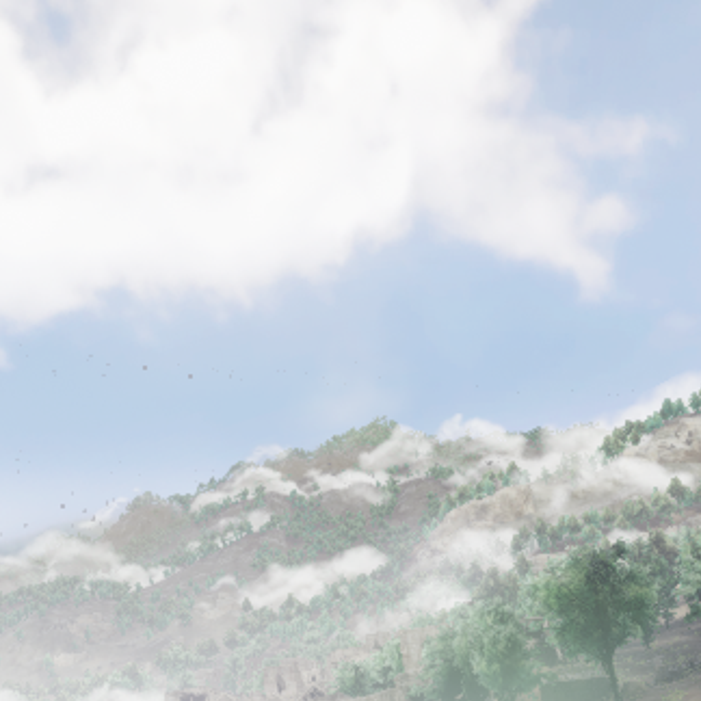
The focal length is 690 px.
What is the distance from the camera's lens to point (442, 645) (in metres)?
56.4

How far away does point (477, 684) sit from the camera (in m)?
53.3

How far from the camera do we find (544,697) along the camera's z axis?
56918mm

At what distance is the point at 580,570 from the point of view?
4935cm

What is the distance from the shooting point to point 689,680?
49.1 meters

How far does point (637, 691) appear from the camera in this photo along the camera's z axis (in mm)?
50693
